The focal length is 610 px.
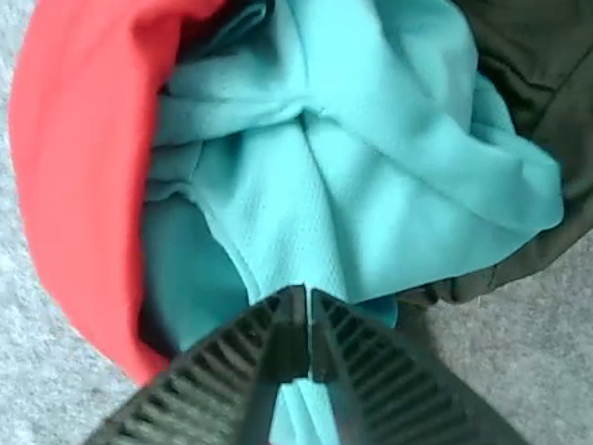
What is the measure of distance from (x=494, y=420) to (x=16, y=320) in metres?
0.298

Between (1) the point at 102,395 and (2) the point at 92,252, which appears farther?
(1) the point at 102,395

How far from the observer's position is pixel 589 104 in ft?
0.668

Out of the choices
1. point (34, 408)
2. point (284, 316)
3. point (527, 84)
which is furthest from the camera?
point (34, 408)

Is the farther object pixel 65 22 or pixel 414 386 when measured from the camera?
pixel 65 22

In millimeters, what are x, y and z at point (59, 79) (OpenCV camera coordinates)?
(-65, -40, 173)

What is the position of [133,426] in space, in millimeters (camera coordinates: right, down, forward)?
(-23, 29, 91)

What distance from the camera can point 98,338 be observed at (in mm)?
173

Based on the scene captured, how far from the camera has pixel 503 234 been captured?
0.183 metres

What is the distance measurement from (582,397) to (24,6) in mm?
303

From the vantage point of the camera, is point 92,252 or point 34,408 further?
point 34,408

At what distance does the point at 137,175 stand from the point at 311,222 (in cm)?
4.6

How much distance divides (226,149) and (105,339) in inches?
2.41

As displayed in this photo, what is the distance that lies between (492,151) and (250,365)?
91 mm

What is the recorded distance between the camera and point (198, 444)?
0.086 metres

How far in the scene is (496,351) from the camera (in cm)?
25.6

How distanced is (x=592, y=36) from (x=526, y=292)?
4.07 inches

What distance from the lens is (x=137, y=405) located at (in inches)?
3.75

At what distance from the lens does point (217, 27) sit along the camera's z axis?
186mm

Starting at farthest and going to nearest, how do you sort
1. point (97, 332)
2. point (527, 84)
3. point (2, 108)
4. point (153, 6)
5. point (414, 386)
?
point (2, 108) → point (527, 84) → point (97, 332) → point (153, 6) → point (414, 386)

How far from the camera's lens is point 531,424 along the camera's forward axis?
257mm

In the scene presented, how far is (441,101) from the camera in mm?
174

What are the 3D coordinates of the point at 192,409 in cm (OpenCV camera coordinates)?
(-1.5, 2.8, 9.4)
